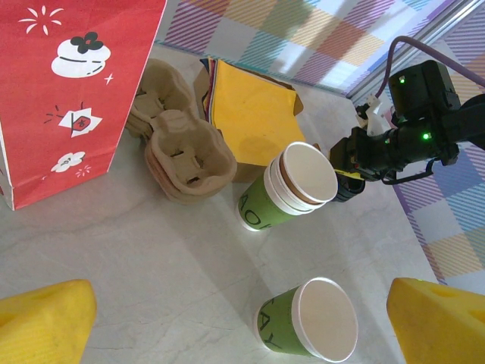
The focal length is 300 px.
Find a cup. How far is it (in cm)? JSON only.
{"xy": [311, 320], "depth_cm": 37.9}
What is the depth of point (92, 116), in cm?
26.3
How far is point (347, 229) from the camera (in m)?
0.59
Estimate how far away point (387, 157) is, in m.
0.44
